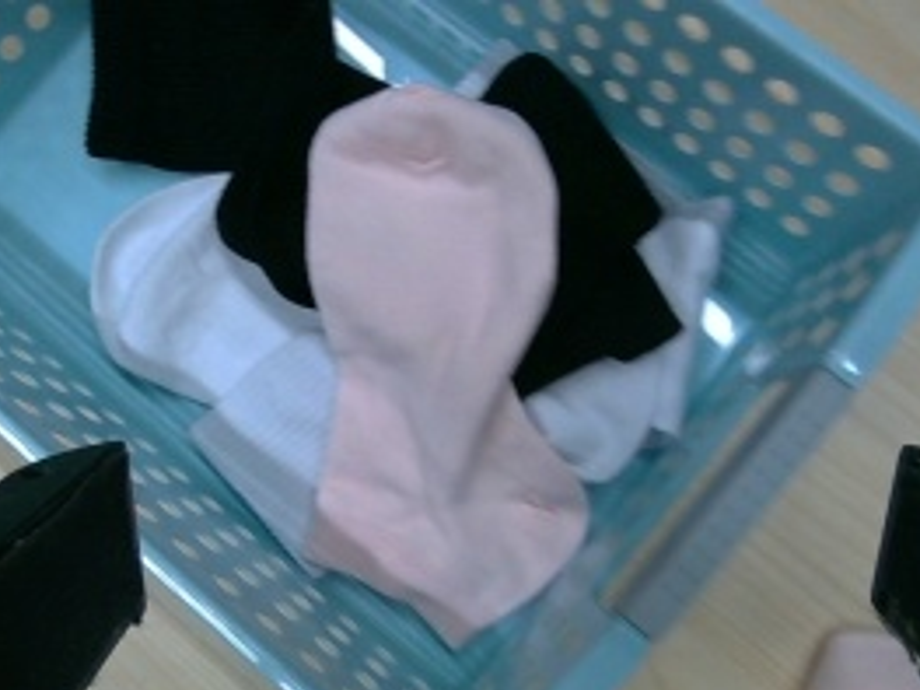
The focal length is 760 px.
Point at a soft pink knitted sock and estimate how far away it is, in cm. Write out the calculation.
Position in the image: (449, 520)
Edge pixels: (447, 96), (447, 642)
Apparent size = 642 - 96 = 546 px
Physical size ≈ 17.2 cm
Distance = focal length * physical size / apparent size = 760 * 17.2 / 546 = 23.9 cm
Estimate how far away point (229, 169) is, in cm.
27.7
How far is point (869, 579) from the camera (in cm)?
25.8
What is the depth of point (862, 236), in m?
0.223
